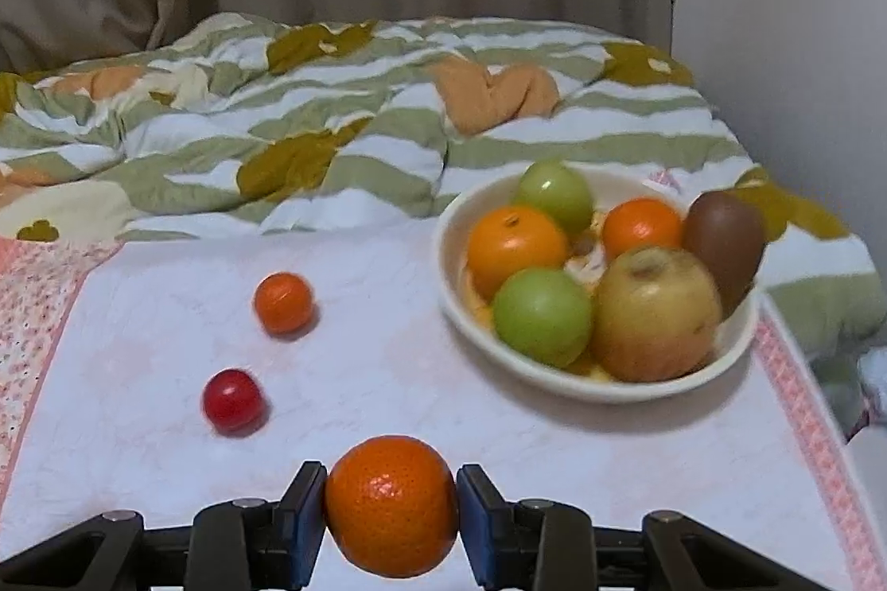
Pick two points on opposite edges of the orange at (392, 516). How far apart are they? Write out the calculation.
True size: about 3.4 cm
Edges: (381, 435), (402, 578)
Size in the image = sqrt((402 - 381)^2 + (578 - 435)^2) = 145 px
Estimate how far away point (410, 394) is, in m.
0.318
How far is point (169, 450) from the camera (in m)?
0.303
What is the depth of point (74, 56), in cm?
120.6
